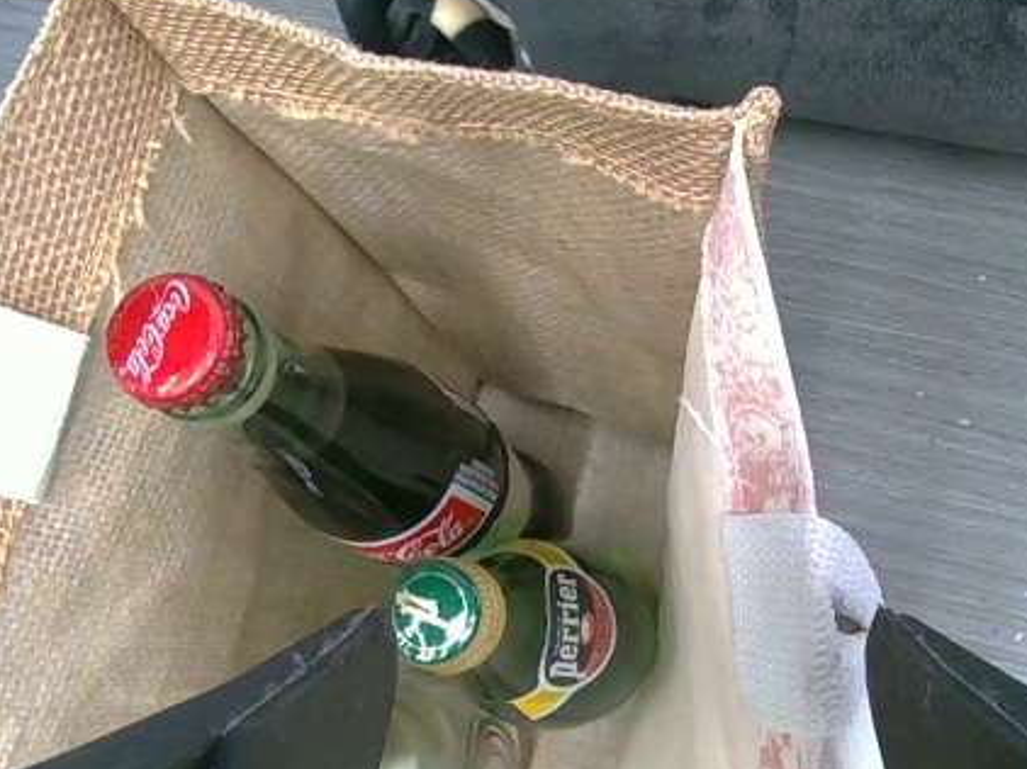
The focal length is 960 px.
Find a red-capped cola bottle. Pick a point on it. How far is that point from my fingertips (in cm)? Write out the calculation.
Where the fingertips would meet: pixel (627, 634), depth ≈ 14.9 cm
Red-capped cola bottle: pixel (375, 453), depth ≈ 24.6 cm
Ahead = object depth - fingertip depth = 24.6 - 14.9 = 9.7 cm
Right of the fingertips ≈ -6.6 cm
Down from the fingertips ≈ -3.5 cm
Straight-line distance = √(ahead² + right² + down²) = √(9.7² + (-6.6)² + (-3.5)²) = 12.2 cm
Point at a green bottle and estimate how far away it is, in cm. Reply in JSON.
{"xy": [543, 631], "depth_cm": 26.8}
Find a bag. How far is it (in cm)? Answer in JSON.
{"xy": [539, 239], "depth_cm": 25.4}
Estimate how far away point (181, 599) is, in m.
0.252
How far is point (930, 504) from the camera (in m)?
0.398
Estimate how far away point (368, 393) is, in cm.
24.0
